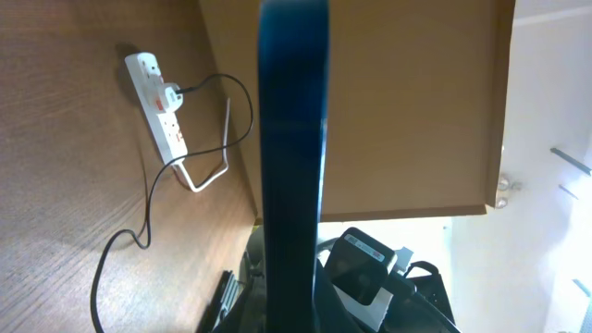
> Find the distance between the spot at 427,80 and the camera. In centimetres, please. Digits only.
82.7
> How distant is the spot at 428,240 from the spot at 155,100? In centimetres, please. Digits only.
294.5
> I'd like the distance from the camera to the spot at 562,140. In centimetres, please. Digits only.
243.3
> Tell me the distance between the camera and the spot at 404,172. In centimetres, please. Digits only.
95.5
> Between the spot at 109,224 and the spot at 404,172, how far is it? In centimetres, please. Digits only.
81.0
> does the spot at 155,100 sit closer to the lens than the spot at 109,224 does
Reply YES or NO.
NO
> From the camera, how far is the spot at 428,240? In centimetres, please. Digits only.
289.6
